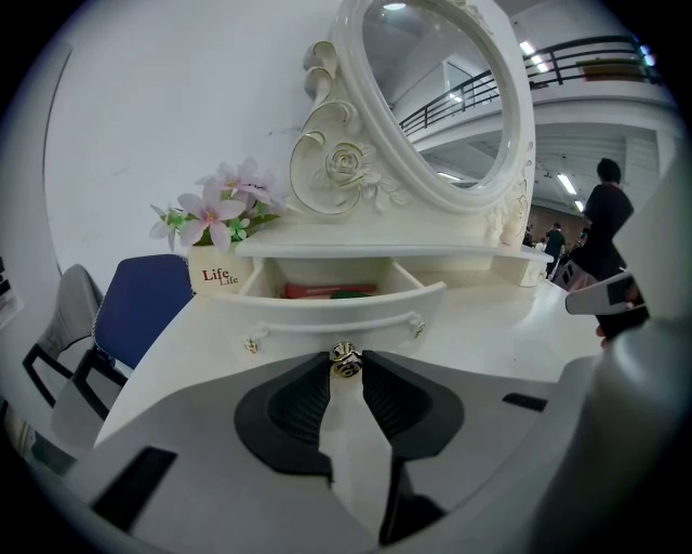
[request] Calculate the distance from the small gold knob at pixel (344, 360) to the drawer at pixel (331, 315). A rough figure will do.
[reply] 0.03 meters
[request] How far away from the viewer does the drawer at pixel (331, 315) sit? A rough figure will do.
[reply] 0.10 meters
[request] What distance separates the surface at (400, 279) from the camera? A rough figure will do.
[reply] 0.17 meters
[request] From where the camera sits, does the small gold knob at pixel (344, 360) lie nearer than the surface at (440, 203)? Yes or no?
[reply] yes
